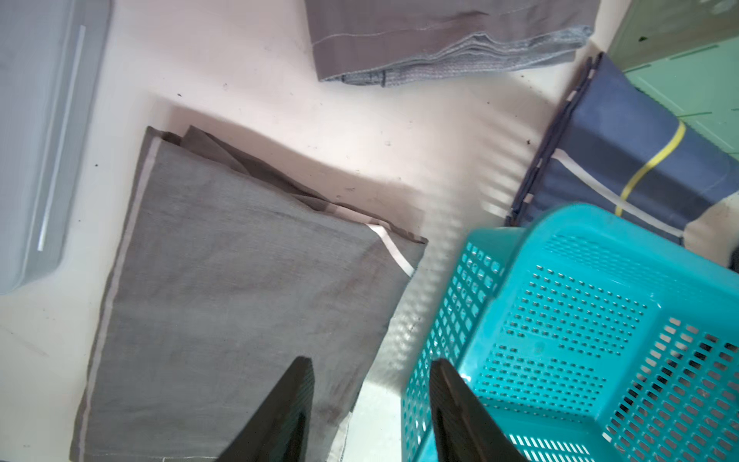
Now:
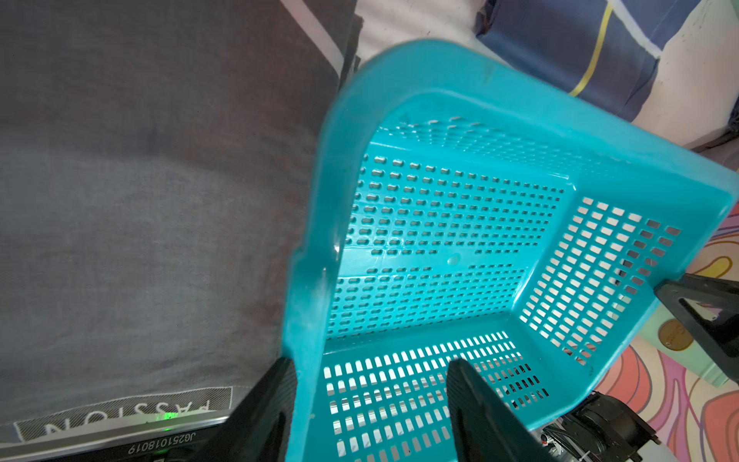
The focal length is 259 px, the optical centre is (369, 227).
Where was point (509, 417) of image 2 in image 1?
on the gripper
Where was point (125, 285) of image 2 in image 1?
[250, 377]
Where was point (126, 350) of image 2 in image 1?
[235, 421]
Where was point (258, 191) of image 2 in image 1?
[343, 330]
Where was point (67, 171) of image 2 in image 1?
[249, 310]
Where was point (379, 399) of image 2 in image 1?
out of view
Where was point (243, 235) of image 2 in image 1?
[327, 355]
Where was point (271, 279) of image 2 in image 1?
[337, 388]
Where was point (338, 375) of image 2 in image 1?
out of view
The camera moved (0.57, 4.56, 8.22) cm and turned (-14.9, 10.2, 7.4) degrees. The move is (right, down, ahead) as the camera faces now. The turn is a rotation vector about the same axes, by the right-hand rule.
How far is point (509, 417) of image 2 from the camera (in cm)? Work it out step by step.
Same point in image 1: it moves with the camera, so can't triangulate
Depth ≈ 6.6 cm
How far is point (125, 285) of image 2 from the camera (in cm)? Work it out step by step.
Same point in image 1: (250, 377)
Lens distortion: small, but non-square pixels can throw off triangulation
Depth ≈ 14.0 cm
